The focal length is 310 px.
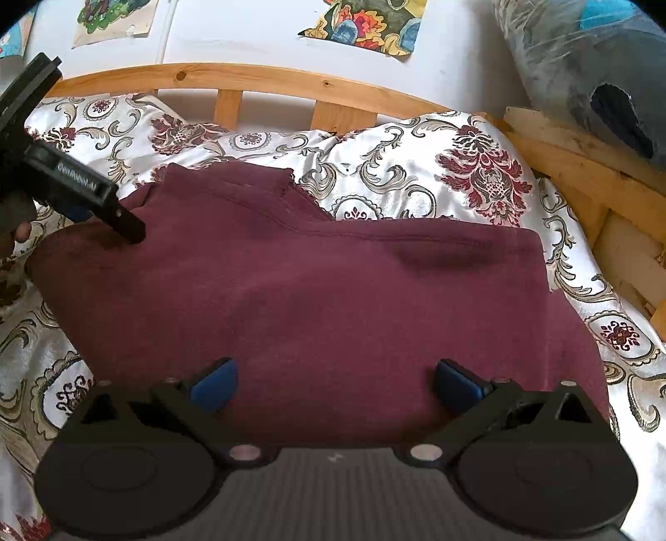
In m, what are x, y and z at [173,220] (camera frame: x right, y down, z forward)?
(-0.142, -0.062, 0.237)

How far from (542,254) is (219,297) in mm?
231

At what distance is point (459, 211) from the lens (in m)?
0.330

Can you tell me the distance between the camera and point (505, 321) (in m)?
0.180

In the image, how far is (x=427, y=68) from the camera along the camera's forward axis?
513mm

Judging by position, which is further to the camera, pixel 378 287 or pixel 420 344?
pixel 378 287

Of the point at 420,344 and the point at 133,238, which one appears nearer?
the point at 420,344

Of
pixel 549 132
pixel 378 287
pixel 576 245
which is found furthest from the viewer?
pixel 549 132

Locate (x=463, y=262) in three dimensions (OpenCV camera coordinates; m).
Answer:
(0.097, -0.023, 0.226)

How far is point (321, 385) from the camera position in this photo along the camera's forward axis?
0.433 feet

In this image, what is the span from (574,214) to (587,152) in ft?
0.396

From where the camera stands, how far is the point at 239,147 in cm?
43.5

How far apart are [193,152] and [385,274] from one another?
35.9 centimetres

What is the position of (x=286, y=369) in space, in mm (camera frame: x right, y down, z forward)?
(-23, 35, 138)

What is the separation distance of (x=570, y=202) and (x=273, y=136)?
48.8 centimetres

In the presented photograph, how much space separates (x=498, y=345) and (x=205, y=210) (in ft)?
0.875

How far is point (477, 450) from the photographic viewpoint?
0.178 feet

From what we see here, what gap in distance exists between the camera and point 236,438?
61 millimetres

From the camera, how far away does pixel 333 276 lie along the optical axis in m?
0.196

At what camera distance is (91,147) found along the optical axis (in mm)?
348

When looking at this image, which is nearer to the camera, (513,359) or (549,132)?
(513,359)

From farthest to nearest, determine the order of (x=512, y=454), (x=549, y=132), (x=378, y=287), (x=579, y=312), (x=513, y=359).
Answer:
(x=549, y=132) > (x=579, y=312) > (x=378, y=287) > (x=513, y=359) > (x=512, y=454)

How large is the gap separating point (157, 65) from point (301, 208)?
0.493 m
